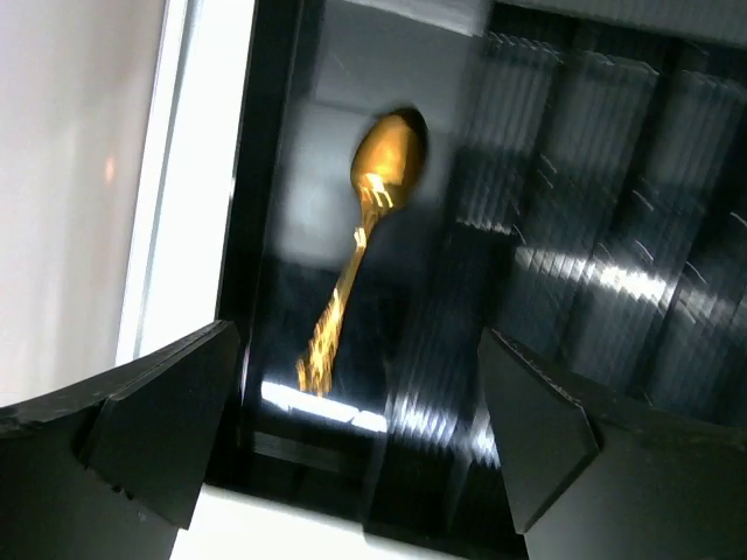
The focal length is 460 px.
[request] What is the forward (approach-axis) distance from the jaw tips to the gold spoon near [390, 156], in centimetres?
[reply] About 11.0 centimetres along the axis.
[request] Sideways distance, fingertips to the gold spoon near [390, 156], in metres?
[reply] My estimate is 0.013 metres to the right.
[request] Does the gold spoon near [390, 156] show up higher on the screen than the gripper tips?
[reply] Yes.
